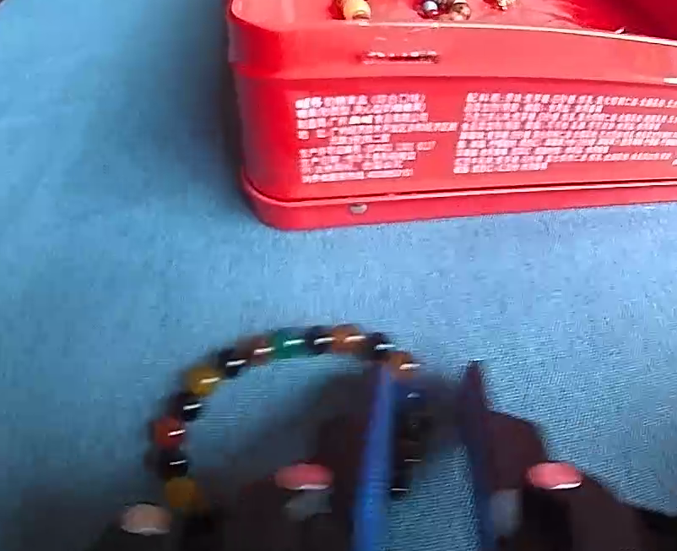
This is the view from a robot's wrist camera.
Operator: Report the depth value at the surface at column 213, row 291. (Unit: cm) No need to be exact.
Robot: 15
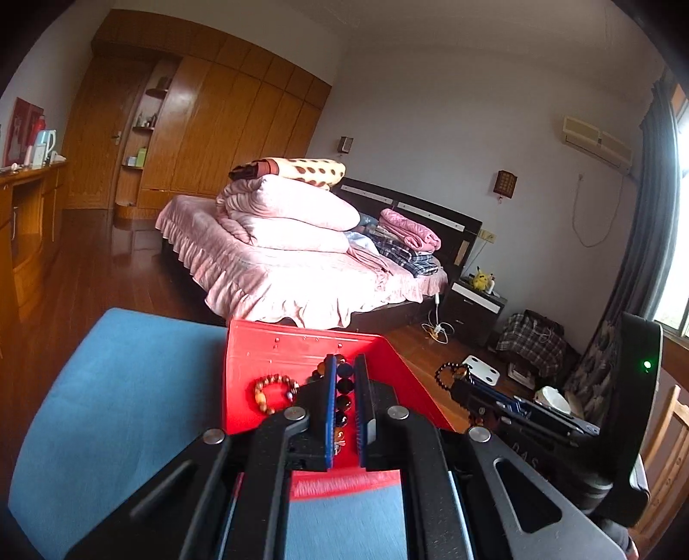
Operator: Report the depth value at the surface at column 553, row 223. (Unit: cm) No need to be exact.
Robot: 180
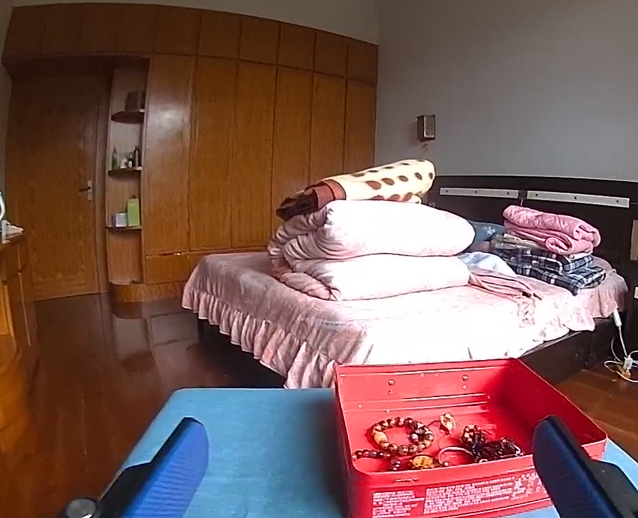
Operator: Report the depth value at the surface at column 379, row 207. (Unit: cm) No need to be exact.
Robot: 138
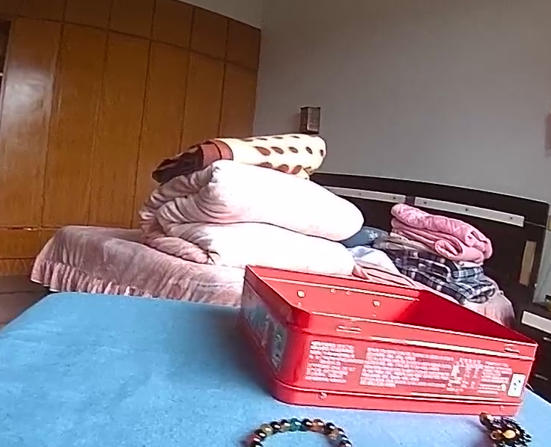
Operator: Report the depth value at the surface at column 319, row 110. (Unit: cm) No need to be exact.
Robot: 383
